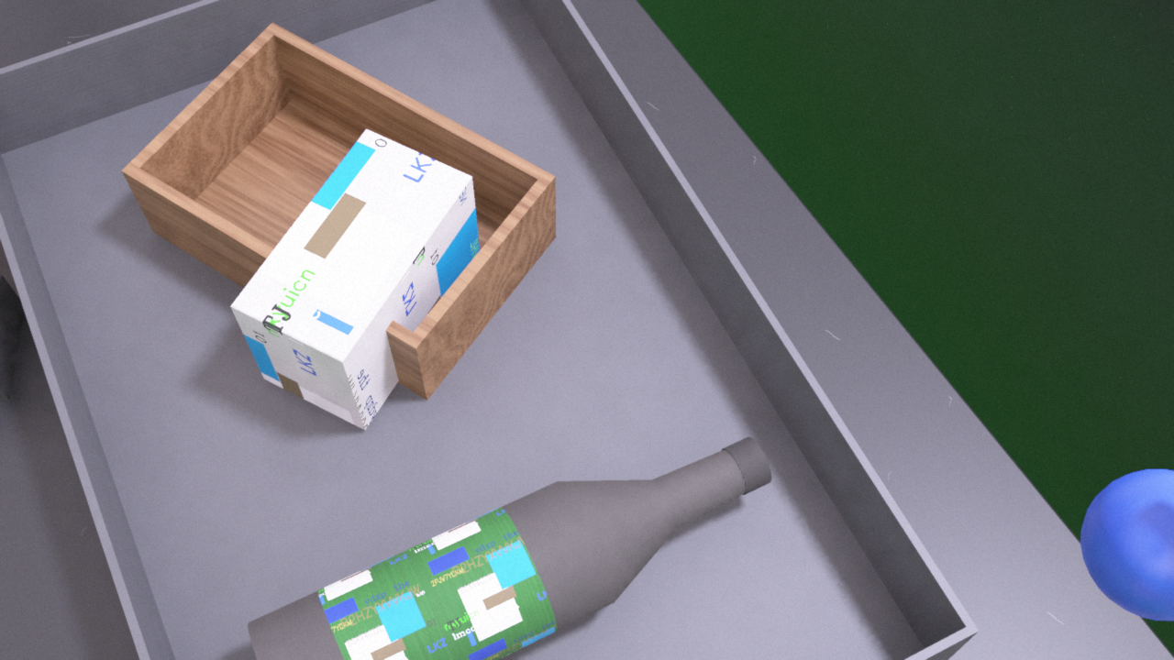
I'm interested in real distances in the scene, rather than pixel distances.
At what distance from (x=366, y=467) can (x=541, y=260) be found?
0.607ft

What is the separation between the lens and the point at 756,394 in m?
0.815

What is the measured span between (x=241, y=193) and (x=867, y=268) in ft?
2.245

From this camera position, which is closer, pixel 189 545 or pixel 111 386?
pixel 189 545

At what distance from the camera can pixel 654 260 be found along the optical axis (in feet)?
2.829

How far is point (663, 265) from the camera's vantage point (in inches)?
33.88

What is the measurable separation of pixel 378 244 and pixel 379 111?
0.147 meters

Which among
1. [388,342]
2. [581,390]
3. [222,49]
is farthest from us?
[222,49]

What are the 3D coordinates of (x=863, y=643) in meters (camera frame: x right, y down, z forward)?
(0.161, 0.182, 0.739)

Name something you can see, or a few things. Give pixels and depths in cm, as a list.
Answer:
- bottle [507,569]: 67.9 cm

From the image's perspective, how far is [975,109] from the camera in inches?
40.55

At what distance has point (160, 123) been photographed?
911mm

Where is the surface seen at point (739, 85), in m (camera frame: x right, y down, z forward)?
(0.166, -0.265, 1.376)

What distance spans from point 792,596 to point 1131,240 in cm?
40.4

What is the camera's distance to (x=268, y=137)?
35.55 inches

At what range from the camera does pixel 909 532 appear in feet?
2.285

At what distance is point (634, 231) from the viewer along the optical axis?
87.3cm

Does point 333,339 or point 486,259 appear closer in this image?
point 333,339
